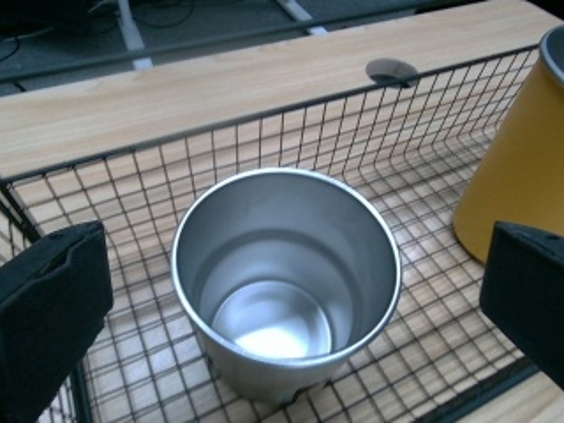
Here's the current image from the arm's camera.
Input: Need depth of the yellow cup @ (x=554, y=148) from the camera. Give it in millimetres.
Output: 169 mm
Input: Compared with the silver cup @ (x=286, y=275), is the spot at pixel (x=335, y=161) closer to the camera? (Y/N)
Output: N
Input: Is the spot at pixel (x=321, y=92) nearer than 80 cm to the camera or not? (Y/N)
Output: Y
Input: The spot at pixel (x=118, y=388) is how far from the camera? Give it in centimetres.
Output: 17.4 cm
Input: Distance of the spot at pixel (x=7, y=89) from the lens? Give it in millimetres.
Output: 1293 mm
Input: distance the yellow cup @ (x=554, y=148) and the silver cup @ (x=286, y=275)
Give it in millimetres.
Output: 134 mm
